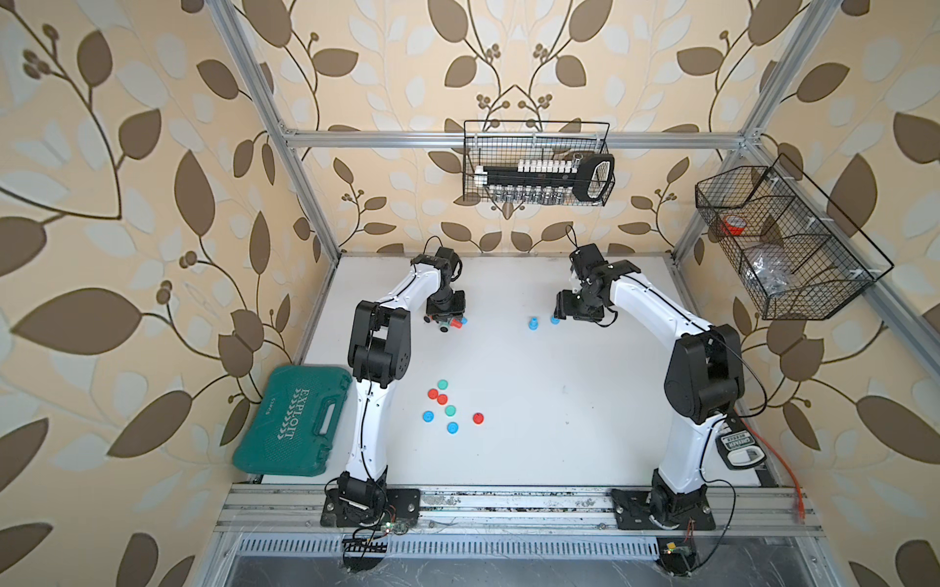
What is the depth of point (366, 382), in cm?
62.2
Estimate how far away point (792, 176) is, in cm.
80.4
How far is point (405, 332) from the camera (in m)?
0.607
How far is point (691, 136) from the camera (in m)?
0.928
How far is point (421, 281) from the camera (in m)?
0.714
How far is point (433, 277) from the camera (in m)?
0.757
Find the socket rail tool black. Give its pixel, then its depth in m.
(587, 178), 0.851 m
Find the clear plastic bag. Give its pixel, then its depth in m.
(775, 280), 0.723 m
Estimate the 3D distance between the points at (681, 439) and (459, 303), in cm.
56.4
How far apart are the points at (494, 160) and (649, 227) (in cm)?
57.2
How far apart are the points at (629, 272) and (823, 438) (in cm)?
55.2
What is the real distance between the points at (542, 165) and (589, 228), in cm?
42.7
